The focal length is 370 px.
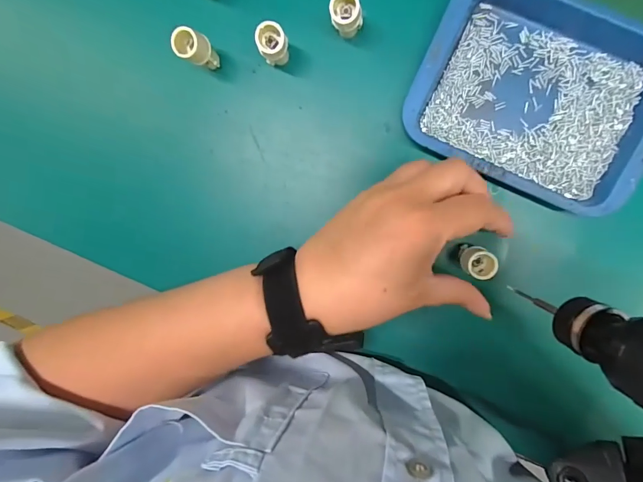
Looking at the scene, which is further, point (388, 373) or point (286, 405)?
point (388, 373)

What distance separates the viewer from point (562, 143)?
0.841 ft

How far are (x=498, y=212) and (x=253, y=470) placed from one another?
0.184 meters

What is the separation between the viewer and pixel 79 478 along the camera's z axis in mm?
164

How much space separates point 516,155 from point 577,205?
0.051m

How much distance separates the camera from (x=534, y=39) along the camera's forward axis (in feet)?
0.839

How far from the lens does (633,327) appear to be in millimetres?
142

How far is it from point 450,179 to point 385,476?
158 millimetres

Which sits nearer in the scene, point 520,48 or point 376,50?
point 520,48

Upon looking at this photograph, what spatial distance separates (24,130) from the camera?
1.088 metres

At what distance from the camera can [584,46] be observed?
0.253 m

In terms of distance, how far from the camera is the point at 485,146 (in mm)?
263

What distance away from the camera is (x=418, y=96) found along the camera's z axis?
0.252m

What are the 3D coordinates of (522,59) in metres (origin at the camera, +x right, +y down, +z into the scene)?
(0.140, -0.125, 0.257)

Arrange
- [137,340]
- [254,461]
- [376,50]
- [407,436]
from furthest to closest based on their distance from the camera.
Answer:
[376,50] > [137,340] > [407,436] > [254,461]

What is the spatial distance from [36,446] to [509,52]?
0.366 m

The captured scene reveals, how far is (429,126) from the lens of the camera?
26.4 centimetres

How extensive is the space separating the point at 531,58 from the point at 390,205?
15.7cm

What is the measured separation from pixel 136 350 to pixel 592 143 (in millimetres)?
331

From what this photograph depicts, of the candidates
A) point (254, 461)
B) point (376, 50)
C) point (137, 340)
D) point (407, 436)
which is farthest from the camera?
point (376, 50)

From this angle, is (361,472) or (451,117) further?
(451,117)

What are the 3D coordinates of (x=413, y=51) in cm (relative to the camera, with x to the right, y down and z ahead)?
(7.0, -14.5, 28.4)

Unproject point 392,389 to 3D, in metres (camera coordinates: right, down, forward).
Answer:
(0.049, 0.102, 0.253)
